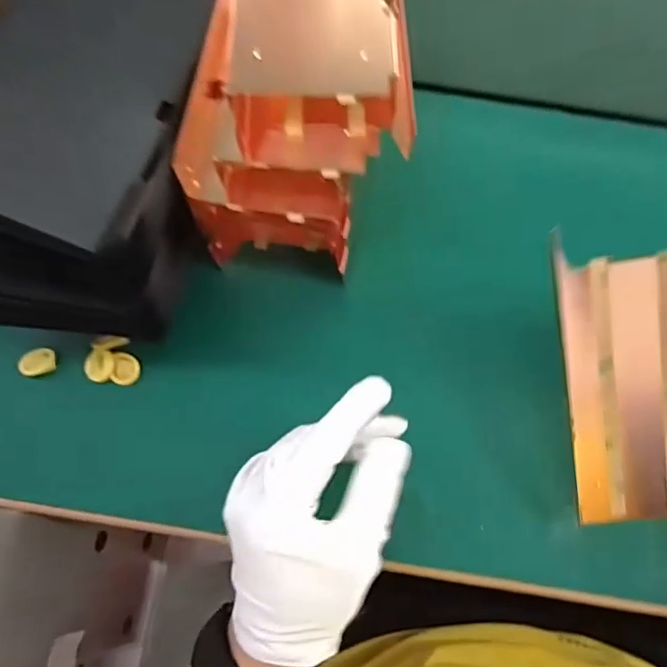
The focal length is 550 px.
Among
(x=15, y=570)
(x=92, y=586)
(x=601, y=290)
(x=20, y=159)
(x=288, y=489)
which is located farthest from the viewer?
(x=92, y=586)

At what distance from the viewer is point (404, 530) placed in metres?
0.307

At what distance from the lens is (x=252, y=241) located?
0.389 meters

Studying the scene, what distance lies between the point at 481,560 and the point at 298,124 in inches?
10.14

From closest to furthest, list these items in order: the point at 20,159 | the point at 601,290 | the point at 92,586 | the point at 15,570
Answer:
the point at 601,290 → the point at 20,159 → the point at 15,570 → the point at 92,586

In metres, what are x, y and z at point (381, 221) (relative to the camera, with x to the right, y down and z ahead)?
(0.039, -0.082, 0.421)

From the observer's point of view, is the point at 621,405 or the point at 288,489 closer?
the point at 288,489

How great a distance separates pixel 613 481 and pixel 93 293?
30.0cm

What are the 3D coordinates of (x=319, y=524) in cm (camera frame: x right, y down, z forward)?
(-0.5, 8.3, 23.4)

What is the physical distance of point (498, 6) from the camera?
0.490 m

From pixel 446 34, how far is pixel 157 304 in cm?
36.2

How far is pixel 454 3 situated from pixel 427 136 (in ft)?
0.460

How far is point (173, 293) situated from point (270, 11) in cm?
15.9

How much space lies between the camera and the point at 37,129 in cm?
31.9

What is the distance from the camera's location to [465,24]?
499 millimetres

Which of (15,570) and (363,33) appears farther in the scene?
(15,570)

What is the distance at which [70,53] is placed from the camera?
0.334 m

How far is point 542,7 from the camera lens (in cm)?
48.7

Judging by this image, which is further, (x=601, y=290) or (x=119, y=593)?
(x=119, y=593)

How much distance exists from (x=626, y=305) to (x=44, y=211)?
30.9cm

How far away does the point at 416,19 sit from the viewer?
49.6 centimetres

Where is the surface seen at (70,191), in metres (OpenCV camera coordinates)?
(-0.141, -0.076, 0.336)

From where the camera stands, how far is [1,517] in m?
0.323
